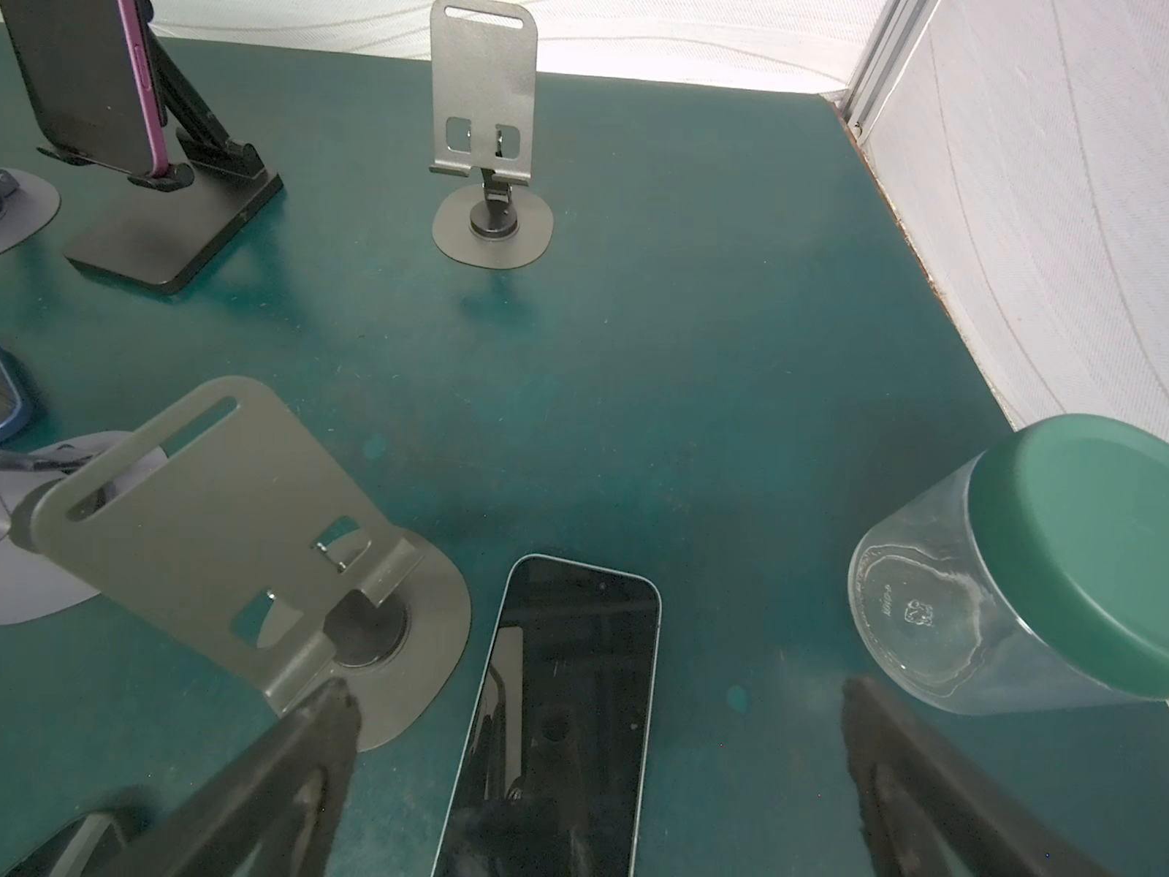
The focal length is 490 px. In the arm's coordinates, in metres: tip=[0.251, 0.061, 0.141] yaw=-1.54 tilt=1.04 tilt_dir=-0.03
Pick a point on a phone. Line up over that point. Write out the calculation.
Phone: pixel (544, 799)
Where the gripper would land: (563, 736)
Offset right in the picture ≈ -0.007 m
Offset up in the picture ≈ -0.019 m
Picture right, in the arm's axes = (cos(yaw), sin(yaw)) = (cos(-1.54), sin(-1.54)) = (0.031, -1.000)
Picture up, in the arm's axes = (-sin(yaw), cos(yaw)) = (1.000, 0.031)
Move = offset right × picture right + offset up × picture up = -0.007 × (0.031, -1.000) + (-0.019) × (1.000, 0.031) = (-0.019, 0.006) m
Goal = tip + move = (0.251, 0.061) + (-0.019, 0.006) = (0.232, 0.067) m
Length of the move = √((-0.019)² + 0.006²) = 0.01992 m
Lined up before moving (within 0.02 m)? 0.01992 < 0.02, so yes
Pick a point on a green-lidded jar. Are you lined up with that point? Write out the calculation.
Green-lidded jar: pixel (1075, 576)
Where the gripper would land: (563, 736)
Offset right in the picture ≈ 0.142 m
Offset up in the picture ≈ 0.033 m
Picture right, in the arm's axes = (cos(yaw), sin(yaw)) = (cos(-1.54), sin(-1.54)) = (0.031, -1.000)
Picture up, in the arm's axes = (-sin(yaw), cos(yaw)) = (1.000, 0.031)
Move = offset right × picture right + offset up × picture up = 0.142 × (0.031, -1.000) + 0.033 × (1.000, 0.031) = (0.037, -0.141) m
Goal = tip + move = (0.251, 0.061) + (0.037, -0.141) = (0.288, -0.080) m
Length of the move = √(0.037² + (-0.141)²) = 0.146 m
Lined up (within 0.02 m)? 0.146 ≥ 0.02, so no
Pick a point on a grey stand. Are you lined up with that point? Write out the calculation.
Grey stand: pixel (491, 229)
Where the gripper would land: (563, 736)
Offset right in the picture ≈ -0.058 m
Offset up in the picture ≈ 0.287 m
Picture right, in the arm's axes = (cos(yaw), sin(yaw)) = (cos(-1.54), sin(-1.54)) = (0.031, -1.000)
Picture up, in the arm's axes = (-sin(yaw), cos(yaw)) = (1.000, 0.031)
Move = offset right × picture right + offset up × picture up = -0.058 × (0.031, -1.000) + 0.287 × (1.000, 0.031) = (0.285, 0.067) m
Goal = tip + move = (0.251, 0.061) + (0.285, 0.067) = (0.536, 0.128) m
Length of the move = √(0.285² + 0.067²) = 0.293 m
Lined up (within 0.02 m)? 0.293 ≥ 0.02, so no
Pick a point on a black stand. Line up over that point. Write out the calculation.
Black stand: pixel (174, 221)
Where the gripper would land: (563, 736)
Offset right in the picture ≈ -0.256 m
Offset up in the picture ≈ 0.266 m
Picture right, in the arm's axes = (cos(yaw), sin(yaw)) = (cos(-1.54), sin(-1.54)) = (0.031, -1.000)
Picture up, in the arm's axes = (-sin(yaw), cos(yaw)) = (1.000, 0.031)
Move = offset right × picture right + offset up × picture up = -0.256 × (0.031, -1.000) + 0.266 × (1.000, 0.031) = (0.258, 0.264) m
Goal = tip + move = (0.251, 0.061) + (0.258, 0.264) = (0.509, 0.325) m
Length of the move = √(0.258² + 0.264²) = 0.369 m
Lined up before moving (within 0.02 m)? 0.369 ≥ 0.02, so no
